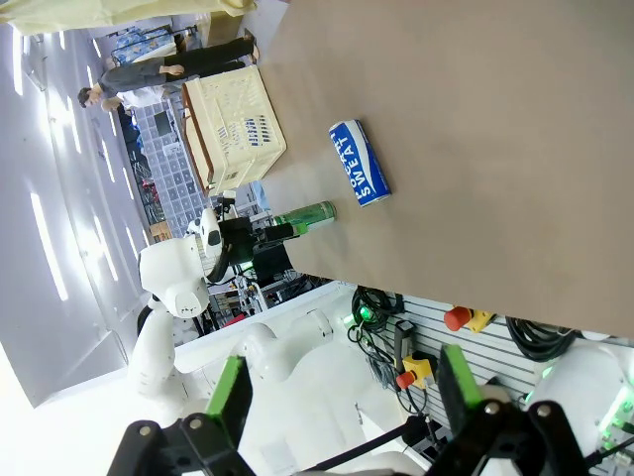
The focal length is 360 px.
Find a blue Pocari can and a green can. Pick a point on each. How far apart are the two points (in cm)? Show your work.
Blue Pocari can: pixel (358, 156), depth ≈ 50.9 cm
Green can: pixel (320, 213), depth ≈ 73.4 cm
Difference across the image ≈ 8.5 cm
Depth difference = 73.4 - 50.9 = 22.5 cm
Distance = sqrt(difference across the image^2 + depth difference^2) = sqrt(8.5^2 + 22.5^2) = 24.1 cm
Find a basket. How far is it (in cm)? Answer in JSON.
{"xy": [234, 131], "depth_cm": 79.3}
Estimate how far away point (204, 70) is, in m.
2.380
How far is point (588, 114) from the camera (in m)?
0.218
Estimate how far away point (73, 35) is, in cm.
347.4
